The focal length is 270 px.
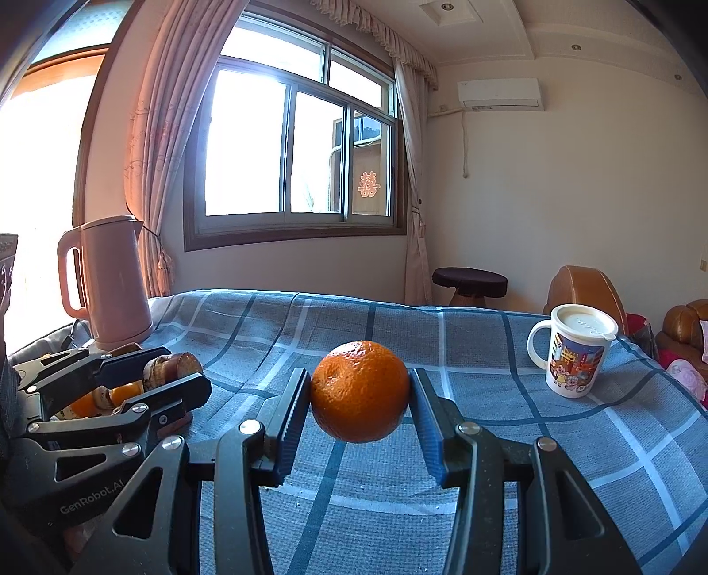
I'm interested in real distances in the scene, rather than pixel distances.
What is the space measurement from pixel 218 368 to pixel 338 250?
1.539 meters

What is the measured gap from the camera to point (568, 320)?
26.8 cm

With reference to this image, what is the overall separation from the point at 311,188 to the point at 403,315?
1505 mm

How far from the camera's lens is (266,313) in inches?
16.78

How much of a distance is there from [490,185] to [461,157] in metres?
0.386

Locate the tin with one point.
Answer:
(126, 391)

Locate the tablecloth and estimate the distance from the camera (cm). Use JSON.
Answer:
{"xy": [486, 376], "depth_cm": 32.0}

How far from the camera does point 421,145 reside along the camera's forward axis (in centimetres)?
203.2

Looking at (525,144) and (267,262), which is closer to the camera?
(267,262)

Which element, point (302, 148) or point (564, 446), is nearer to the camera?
point (564, 446)

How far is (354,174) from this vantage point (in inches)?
73.17

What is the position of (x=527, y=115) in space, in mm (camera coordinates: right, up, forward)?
(1491, 1655, 1581)

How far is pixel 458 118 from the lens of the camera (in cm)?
200.1

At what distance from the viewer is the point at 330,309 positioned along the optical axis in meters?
0.418

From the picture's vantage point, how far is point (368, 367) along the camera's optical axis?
0.106 m

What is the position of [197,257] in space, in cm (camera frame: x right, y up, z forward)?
(-73.1, 21.6, 107.9)

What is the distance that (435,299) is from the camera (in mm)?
2468

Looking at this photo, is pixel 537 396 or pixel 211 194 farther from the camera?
pixel 211 194

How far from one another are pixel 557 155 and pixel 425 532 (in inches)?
100.93
